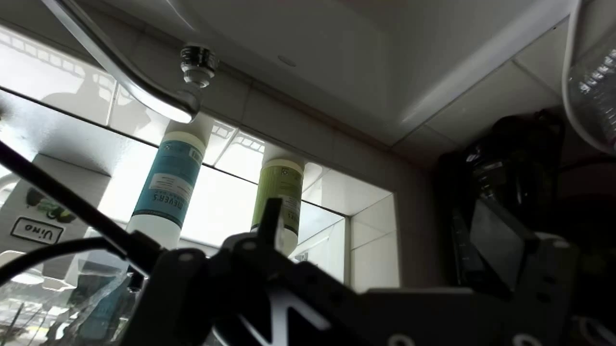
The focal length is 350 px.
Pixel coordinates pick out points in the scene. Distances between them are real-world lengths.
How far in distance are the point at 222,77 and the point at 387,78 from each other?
0.298 m

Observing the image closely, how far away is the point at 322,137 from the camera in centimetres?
58.2

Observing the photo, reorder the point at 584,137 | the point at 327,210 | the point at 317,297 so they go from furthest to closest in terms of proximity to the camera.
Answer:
the point at 327,210
the point at 584,137
the point at 317,297

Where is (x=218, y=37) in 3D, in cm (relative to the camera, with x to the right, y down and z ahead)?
(-12.7, -19.1, 49.1)

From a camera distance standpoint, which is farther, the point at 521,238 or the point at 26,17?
the point at 26,17

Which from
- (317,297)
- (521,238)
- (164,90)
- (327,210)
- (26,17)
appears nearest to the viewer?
(317,297)

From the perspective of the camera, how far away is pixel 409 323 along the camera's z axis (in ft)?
0.266

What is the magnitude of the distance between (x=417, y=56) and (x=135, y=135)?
1.539 feet

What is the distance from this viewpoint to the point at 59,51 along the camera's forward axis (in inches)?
16.02

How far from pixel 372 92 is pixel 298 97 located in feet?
0.431

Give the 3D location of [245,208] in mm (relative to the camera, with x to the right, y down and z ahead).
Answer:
(-125, 67, 695)

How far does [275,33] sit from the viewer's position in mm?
536

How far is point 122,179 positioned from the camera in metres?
0.632

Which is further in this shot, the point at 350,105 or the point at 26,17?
the point at 350,105

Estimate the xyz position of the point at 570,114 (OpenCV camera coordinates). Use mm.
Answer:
(378, -87, 511)

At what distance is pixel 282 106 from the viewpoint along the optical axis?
1.839 feet

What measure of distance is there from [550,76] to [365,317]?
573 millimetres

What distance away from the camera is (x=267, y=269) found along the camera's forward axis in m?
0.101

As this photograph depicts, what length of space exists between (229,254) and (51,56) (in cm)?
44.2

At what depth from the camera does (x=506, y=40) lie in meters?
0.469

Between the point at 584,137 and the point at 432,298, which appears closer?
the point at 432,298

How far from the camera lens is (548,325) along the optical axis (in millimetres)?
74

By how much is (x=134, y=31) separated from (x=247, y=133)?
197mm
